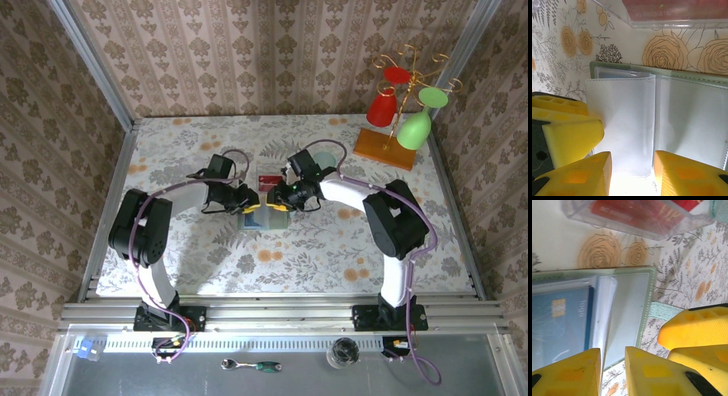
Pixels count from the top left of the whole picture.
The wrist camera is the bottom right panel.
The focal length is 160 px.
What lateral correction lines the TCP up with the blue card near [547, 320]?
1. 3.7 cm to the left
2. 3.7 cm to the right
1
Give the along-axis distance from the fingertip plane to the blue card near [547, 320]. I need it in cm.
0.8 cm.
